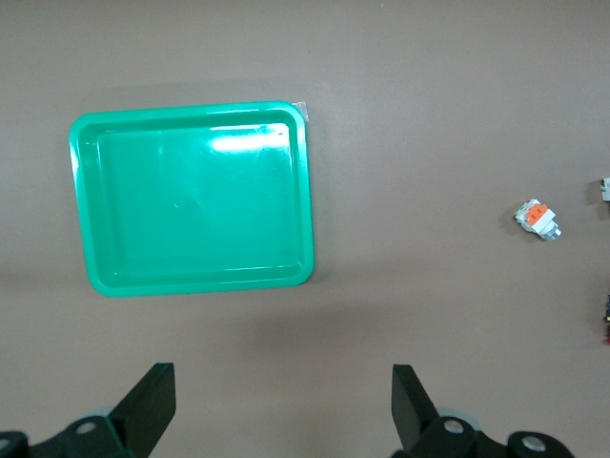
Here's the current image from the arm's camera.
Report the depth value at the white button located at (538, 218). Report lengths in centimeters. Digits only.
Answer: 53.0
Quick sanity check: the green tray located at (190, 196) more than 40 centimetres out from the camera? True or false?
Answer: True.
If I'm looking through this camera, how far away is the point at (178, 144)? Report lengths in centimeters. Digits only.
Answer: 53.9
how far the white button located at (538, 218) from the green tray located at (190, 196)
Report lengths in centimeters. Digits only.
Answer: 51.0
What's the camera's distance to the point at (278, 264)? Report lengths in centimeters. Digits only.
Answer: 56.2
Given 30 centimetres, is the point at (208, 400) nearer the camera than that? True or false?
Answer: False.
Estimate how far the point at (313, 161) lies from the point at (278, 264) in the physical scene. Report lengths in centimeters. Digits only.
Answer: 16.3
